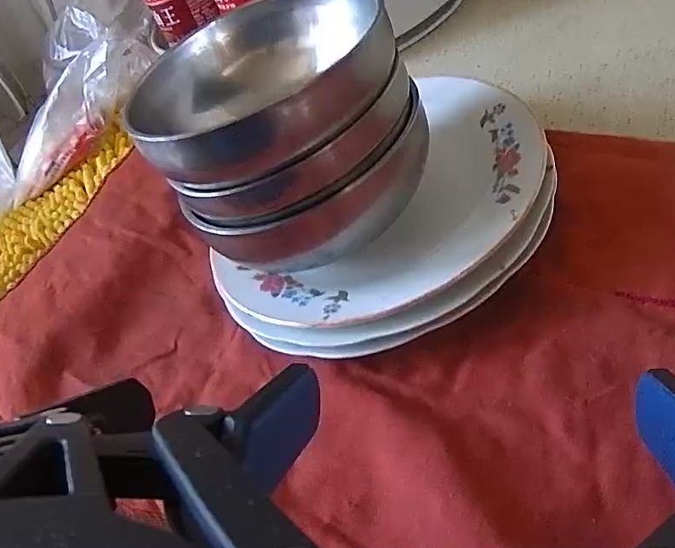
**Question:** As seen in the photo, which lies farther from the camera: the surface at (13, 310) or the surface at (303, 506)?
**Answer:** surface at (13, 310)

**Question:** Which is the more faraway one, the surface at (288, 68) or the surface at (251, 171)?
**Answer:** surface at (288, 68)

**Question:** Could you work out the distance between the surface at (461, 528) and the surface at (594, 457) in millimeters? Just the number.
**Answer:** 53

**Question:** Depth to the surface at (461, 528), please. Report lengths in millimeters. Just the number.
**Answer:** 204

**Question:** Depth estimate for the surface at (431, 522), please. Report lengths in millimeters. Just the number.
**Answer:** 210

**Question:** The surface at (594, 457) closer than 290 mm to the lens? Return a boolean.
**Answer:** True

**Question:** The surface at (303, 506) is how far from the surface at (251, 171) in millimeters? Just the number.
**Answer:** 127

